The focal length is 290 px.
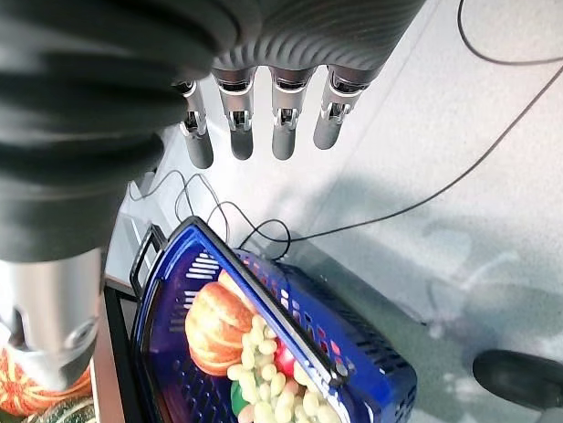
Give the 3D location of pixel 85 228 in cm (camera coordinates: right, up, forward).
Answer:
(-4.0, -0.4, 5.8)

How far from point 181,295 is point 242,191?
54.6cm

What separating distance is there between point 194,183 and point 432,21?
1.066 meters

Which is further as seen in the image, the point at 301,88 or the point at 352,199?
the point at 352,199

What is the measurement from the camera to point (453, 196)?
2.123ft

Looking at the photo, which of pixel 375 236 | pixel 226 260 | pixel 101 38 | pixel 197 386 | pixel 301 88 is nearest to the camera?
pixel 101 38

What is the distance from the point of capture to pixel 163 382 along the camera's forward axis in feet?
1.724

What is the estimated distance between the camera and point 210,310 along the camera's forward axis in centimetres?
52.6

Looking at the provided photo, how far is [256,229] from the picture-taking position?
0.998 metres

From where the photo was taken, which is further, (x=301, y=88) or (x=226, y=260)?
(x=226, y=260)

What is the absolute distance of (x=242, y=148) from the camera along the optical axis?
18.2cm

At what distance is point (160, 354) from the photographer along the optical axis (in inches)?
22.70

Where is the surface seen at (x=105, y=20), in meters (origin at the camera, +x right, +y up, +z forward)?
(-0.026, 0.028, 0.044)

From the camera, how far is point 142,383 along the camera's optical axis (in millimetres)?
502

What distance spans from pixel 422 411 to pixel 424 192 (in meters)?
0.449

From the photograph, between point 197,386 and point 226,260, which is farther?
point 197,386

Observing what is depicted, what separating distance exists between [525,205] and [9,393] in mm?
989

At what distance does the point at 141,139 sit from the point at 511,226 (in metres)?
0.689

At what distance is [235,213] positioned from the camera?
3.626 feet

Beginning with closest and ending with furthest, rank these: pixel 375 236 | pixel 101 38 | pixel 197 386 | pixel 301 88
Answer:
pixel 101 38 < pixel 301 88 < pixel 197 386 < pixel 375 236

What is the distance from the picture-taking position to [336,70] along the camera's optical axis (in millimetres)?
128

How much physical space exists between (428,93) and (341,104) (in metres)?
0.683

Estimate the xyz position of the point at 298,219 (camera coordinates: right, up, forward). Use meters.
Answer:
(0.050, -0.026, 0.891)
